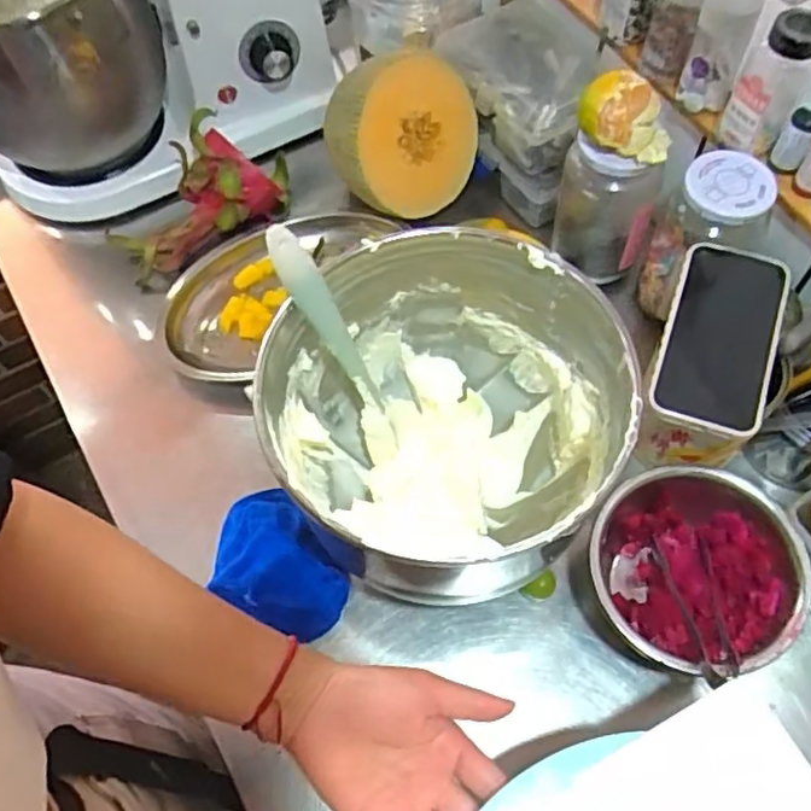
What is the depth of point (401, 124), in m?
0.679
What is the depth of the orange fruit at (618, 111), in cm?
59.6
